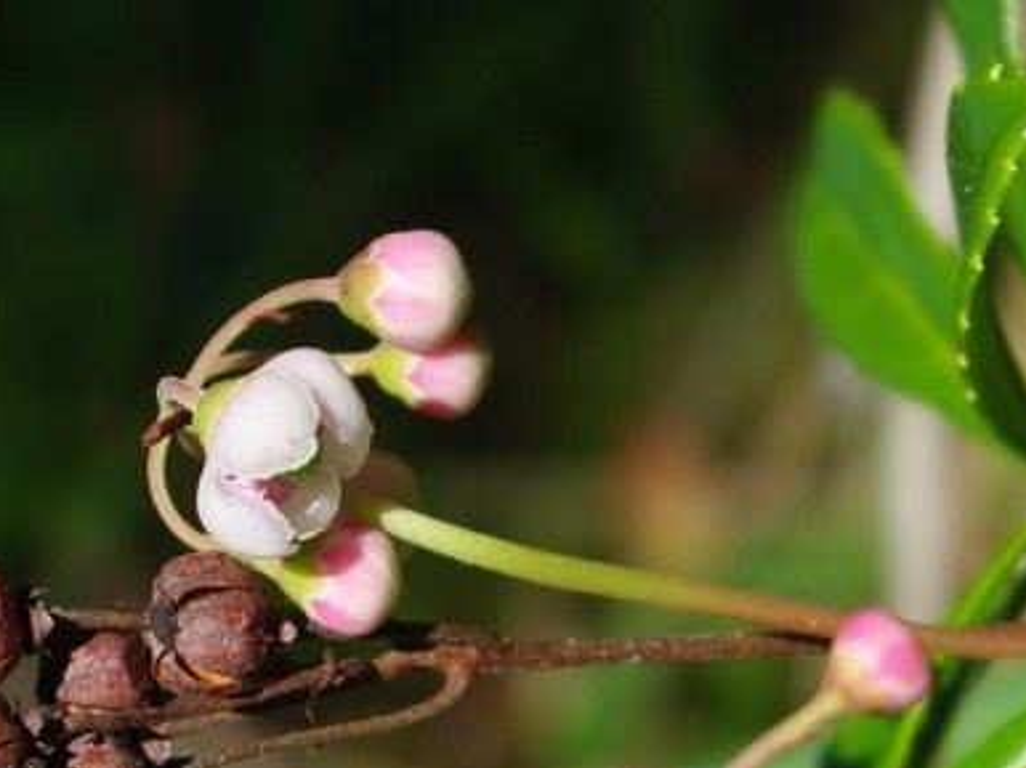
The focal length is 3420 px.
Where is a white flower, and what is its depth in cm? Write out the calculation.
Location: (280, 453)
Edges: (232, 551), (330, 357)
Apparent size = sqrt((330 - 232)^2 + (551 - 357)^2) = 217 px
Physical size ≈ 1.1 cm
Depth = focal length * physical size / apparent size = 3420 * 1.1 / 217 = 17.3 cm
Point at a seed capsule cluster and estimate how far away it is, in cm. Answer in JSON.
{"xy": [75, 694], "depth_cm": 17.5}
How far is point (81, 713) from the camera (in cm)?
17.5
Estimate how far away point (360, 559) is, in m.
0.177
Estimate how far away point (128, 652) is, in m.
0.176
